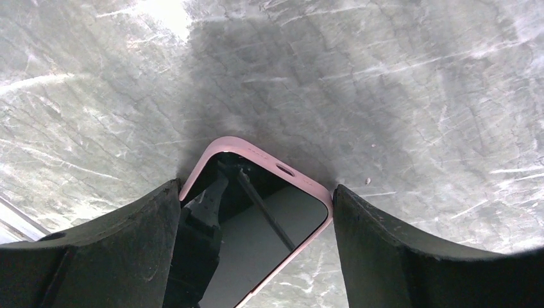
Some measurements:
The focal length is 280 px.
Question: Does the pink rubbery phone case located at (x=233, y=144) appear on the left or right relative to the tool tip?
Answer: Left.

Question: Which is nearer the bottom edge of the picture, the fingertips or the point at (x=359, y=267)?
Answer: The point at (x=359, y=267).

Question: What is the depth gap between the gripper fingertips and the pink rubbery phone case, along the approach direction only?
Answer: 6 millimeters.

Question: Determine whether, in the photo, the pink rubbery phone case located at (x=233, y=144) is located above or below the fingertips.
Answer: Above.

